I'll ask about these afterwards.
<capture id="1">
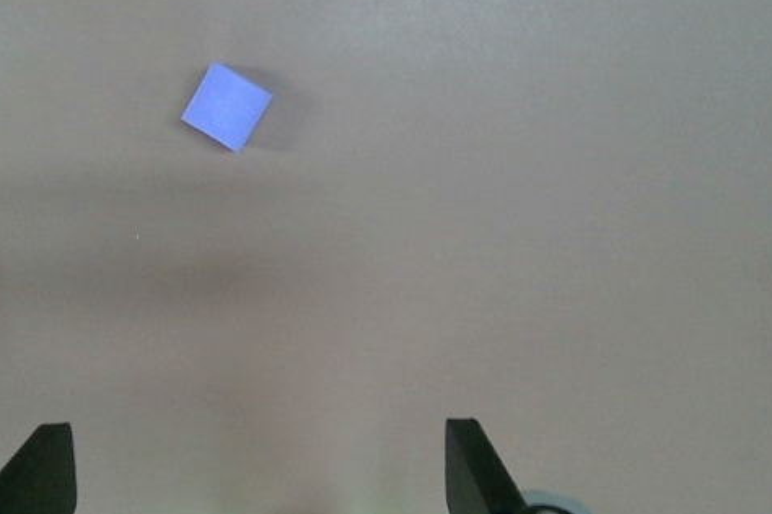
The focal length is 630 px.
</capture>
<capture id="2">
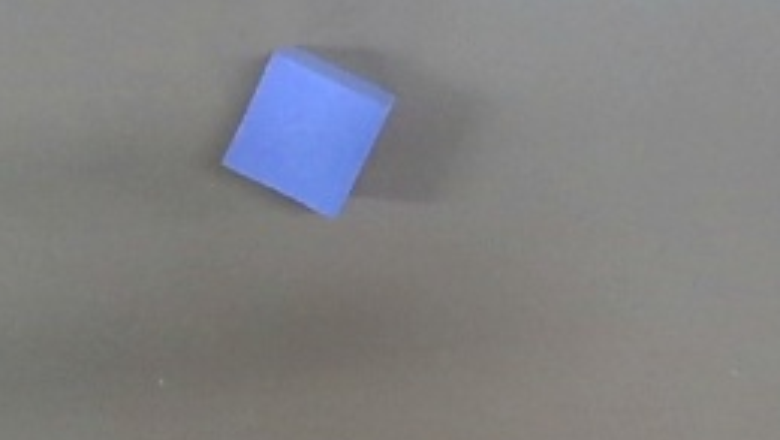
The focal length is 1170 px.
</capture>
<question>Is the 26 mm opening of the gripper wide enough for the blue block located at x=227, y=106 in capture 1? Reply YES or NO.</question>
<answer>NO.</answer>
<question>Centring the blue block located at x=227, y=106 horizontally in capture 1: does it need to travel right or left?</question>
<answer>Right.</answer>
